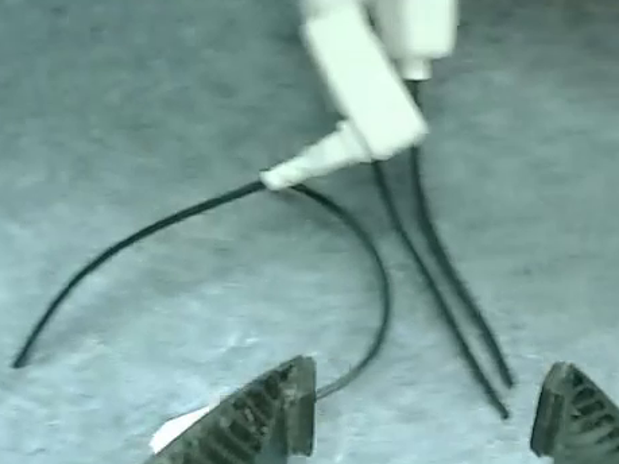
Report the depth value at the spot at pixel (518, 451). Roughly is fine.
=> 9 inches from the camera.
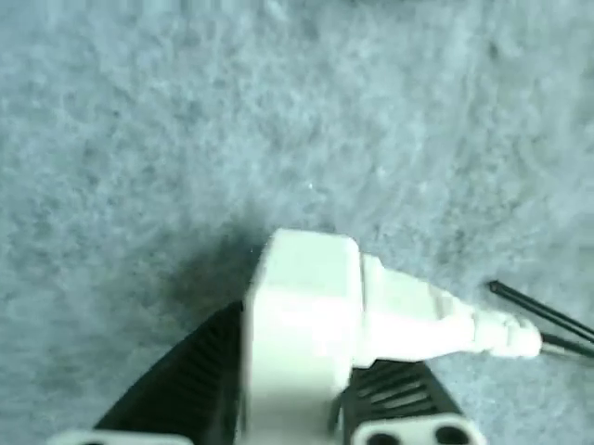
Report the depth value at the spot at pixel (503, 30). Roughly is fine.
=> 4 inches from the camera.
